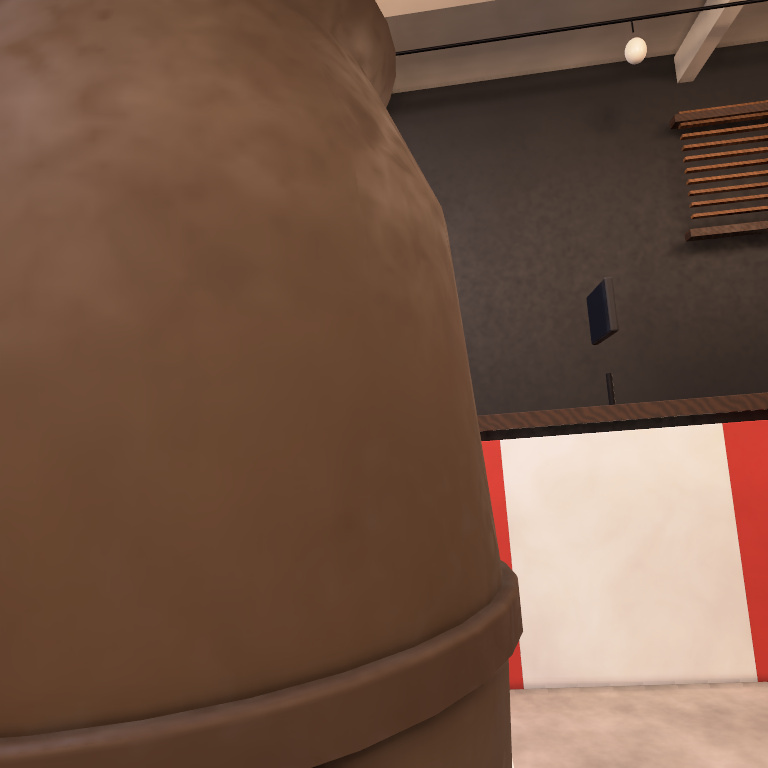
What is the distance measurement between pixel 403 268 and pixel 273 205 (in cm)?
9.0

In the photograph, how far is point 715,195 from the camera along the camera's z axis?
4.53 meters

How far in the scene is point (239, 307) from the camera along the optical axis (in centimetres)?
28.3

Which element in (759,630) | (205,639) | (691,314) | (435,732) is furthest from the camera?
(691,314)

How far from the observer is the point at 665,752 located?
163.6 cm

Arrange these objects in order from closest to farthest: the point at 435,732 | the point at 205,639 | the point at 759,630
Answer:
the point at 205,639, the point at 435,732, the point at 759,630

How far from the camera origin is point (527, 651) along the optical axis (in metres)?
2.13

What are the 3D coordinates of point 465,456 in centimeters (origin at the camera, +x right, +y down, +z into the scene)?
(5.3, 4.7, 37.9)

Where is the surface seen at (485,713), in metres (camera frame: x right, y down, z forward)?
(0.060, 0.195, 0.346)

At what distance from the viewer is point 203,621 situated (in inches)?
9.88

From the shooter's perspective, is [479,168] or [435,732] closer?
[435,732]

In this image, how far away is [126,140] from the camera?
28.1 centimetres

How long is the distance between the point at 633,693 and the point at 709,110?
423.3 cm

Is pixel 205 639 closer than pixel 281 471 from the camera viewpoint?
Yes

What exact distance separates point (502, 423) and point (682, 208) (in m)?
3.32

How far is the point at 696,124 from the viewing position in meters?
4.44

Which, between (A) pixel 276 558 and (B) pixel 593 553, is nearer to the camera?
(A) pixel 276 558

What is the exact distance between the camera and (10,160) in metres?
0.27

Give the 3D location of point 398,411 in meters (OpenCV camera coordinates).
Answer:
(0.008, 0.015, 0.326)

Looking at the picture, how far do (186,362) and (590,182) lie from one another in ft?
16.30

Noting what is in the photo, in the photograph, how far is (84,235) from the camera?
0.27m

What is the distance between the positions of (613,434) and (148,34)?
2130 mm

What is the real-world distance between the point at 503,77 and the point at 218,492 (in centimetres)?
532.8
